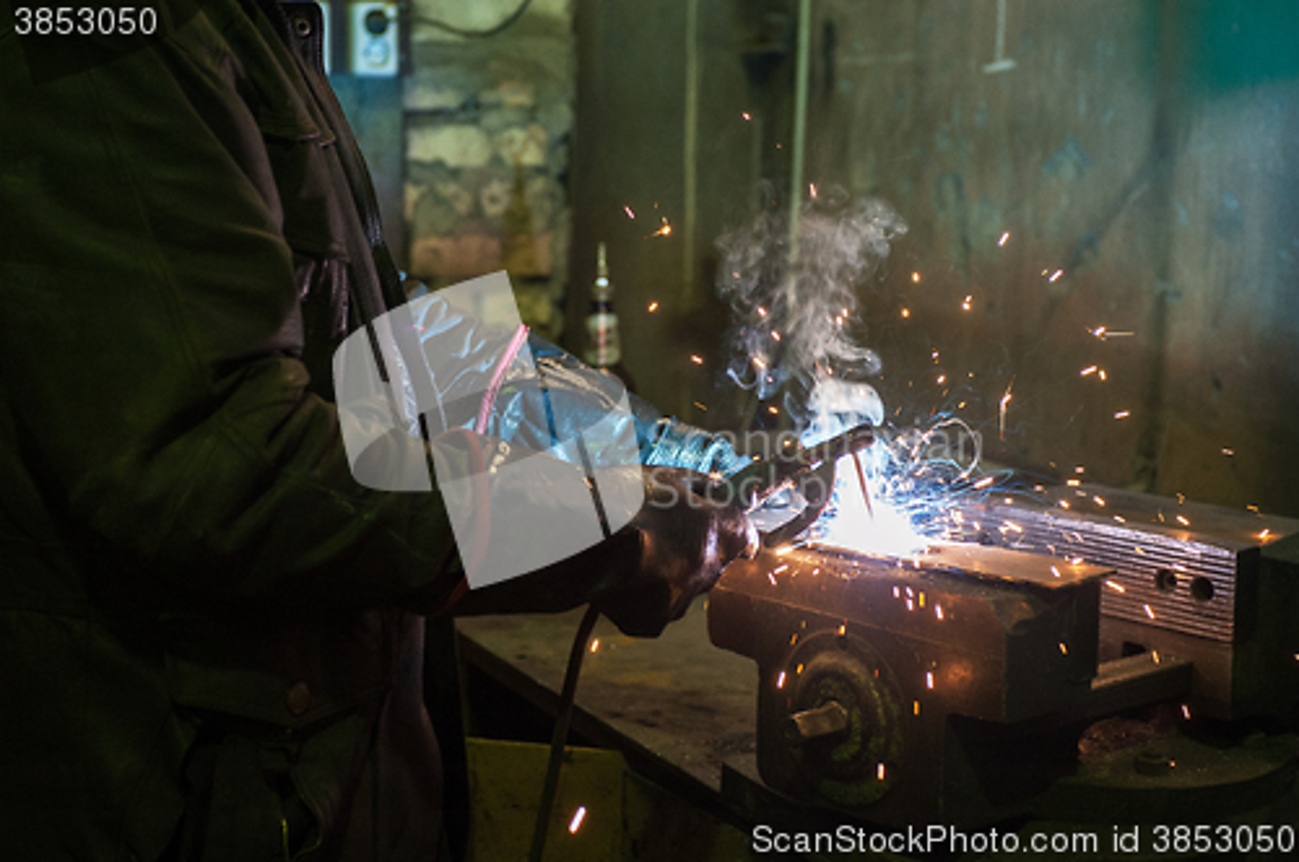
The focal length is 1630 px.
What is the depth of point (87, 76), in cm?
84.8
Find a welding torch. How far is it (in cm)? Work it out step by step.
Location: (793, 479)
Edges: (715, 499), (874, 440)
Apparent span = sqrt((874 - 715)**2 + (499 - 440)**2) = 170 px
Physical span ~ 11.0 cm
Distance from the camera = focal length * physical span / apparent span = 1630 * 11.0 / 170 = 105.5 cm
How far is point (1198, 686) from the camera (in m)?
1.158
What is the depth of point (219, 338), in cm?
84.2
